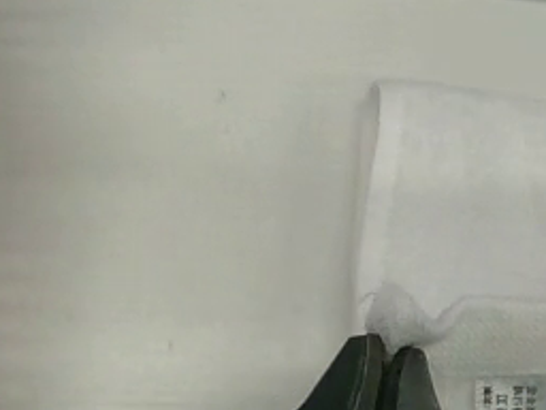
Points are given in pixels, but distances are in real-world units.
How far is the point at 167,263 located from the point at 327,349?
64mm

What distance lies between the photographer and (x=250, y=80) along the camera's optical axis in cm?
33.0

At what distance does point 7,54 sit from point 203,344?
12.8 cm

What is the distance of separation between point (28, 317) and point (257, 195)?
89 mm

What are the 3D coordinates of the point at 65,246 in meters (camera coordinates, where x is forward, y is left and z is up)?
(0.306, 0.071, -0.015)

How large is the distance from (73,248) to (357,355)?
0.630 ft

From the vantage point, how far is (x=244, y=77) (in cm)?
33.0

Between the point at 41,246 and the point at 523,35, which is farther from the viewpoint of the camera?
the point at 523,35

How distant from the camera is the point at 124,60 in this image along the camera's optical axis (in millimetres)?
329

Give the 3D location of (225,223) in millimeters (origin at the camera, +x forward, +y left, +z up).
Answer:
(311, 16, -7)

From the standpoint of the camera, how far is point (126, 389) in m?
0.29

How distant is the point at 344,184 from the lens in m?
0.32

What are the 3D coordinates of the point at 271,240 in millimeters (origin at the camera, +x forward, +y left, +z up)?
(310, 0, -13)

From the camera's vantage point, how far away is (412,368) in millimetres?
124

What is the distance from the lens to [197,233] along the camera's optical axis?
309 millimetres

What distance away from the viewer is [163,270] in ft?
1.00

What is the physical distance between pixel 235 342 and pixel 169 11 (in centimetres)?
13.0

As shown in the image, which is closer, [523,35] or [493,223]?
[493,223]

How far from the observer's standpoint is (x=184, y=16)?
1.104ft

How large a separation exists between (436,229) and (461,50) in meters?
0.08
